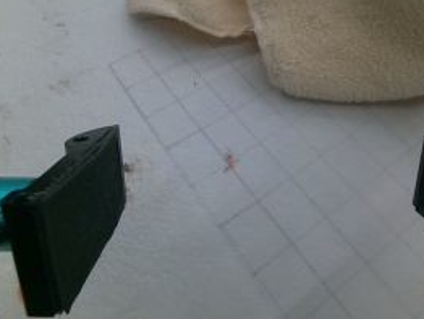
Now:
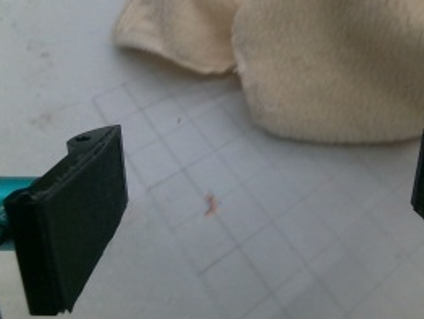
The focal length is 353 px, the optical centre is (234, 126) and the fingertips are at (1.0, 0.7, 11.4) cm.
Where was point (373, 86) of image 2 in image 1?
[391, 41]
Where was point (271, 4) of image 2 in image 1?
out of view
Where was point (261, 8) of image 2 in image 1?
out of view
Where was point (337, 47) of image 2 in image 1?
[354, 4]
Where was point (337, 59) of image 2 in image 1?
[354, 15]
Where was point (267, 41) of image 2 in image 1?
[283, 0]
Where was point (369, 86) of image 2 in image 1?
[387, 42]
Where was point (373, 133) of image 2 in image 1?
[391, 89]
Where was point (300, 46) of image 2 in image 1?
[316, 4]
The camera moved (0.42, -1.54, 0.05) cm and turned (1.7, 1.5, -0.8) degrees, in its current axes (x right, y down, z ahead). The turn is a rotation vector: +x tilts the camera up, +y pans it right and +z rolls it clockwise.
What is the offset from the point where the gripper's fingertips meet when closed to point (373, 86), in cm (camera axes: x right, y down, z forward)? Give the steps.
Match in image 1: (391, 41)
Lens distortion: small
With the camera's turn undone = (391, 41) rotated by (-1.7, -1.5, 0.8) degrees = (380, 55)
Shift in y = 55 - 86 = -31 px
Pixels from centre = 55 - 126 = -71 px
Depth = (focal length × move down - pixels from centre × move ahead) / shift = (353 × (-1.54) - (-71) × 0.05) / (-31) = (-543.62 - (-3.55)) / (-31) = -540.07 / (-31) = 17.4 cm
Right of the camera = (x - centre x) × depth / focal length = (373 - 234) × 17.4 / 353 = 6.9 cm
Down from the camera = (y - centre y) × depth / focal length = (86 - 126) × 17.4 / 353 = -2.0 cm
From the fingertips = (right, down, depth) - fingertips = (6.9, -2.0, 17.4) - (1.0, 0.7, 11.4) = (5.9, -2.7, 6.0) cm
Is that point where the fingertips would close? no
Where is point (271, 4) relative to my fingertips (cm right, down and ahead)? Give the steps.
Match in image 1: out of view, so can't triangulate
Estimated depth ≈ 18.1 cm
Right of the camera = (x - centre x) × depth / focal length = (271 - 234) × 18.1 / 353 = 1.9 cm
Down from the camera = (y - centre y) × depth / focal length = (4 - 126) × 18.1 / 353 = -6.3 cm
From the fingertips = (right, down, depth) - fingertips = (1.9, -6.3, 18.1) - (1.0, 0.7, 11.4) = (0.9, -7.0, 6.7) cm
Is that point where the fingertips would close? no
